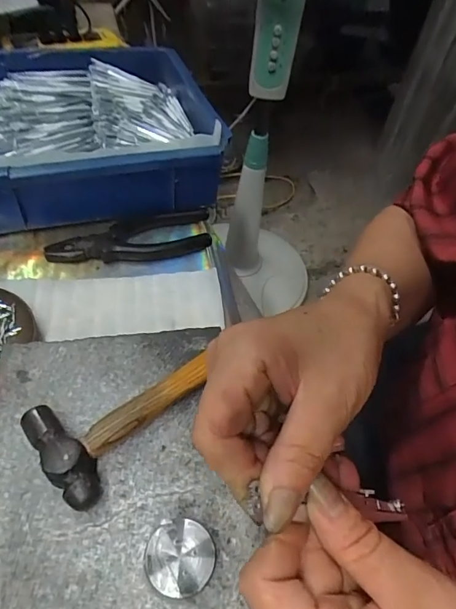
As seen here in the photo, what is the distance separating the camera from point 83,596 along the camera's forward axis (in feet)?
0.696

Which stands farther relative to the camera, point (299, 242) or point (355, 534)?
point (299, 242)

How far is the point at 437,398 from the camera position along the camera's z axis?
0.255 m

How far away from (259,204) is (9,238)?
64.0 cm

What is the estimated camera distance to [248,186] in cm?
94.2

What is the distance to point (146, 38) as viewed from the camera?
1.211m

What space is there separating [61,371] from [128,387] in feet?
0.151

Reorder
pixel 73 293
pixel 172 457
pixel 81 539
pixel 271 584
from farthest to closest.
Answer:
pixel 73 293 → pixel 172 457 → pixel 81 539 → pixel 271 584

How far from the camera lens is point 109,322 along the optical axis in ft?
1.266

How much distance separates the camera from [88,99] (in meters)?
0.575

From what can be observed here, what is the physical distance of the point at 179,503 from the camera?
0.243 m

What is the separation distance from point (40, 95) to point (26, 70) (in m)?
0.048

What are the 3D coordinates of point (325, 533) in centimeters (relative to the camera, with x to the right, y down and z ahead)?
(4.0, 9.4, 17.6)

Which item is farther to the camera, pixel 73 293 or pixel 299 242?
pixel 299 242

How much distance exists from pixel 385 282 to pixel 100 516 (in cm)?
20.7

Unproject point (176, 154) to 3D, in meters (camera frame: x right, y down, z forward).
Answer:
(-0.050, -0.146, 0.418)

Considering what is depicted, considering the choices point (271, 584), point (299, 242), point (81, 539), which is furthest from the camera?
point (299, 242)

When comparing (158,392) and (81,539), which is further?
(158,392)

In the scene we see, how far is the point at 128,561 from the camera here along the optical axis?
22.3cm

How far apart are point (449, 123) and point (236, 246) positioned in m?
0.523

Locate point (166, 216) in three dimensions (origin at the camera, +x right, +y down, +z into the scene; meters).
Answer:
(-0.066, -0.094, 0.460)

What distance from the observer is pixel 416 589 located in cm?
15.7

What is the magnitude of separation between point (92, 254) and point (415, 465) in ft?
1.084
